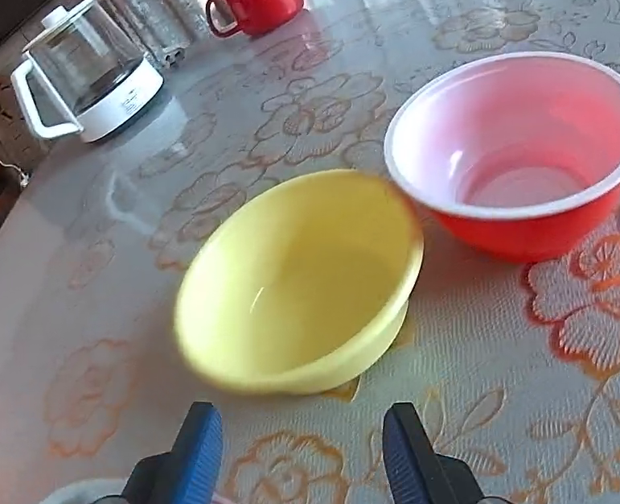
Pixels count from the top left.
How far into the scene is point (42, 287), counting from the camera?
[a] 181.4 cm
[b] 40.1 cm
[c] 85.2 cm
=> [b] 40.1 cm
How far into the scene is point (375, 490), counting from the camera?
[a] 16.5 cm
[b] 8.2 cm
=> [a] 16.5 cm
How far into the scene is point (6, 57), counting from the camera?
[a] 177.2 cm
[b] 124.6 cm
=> [a] 177.2 cm
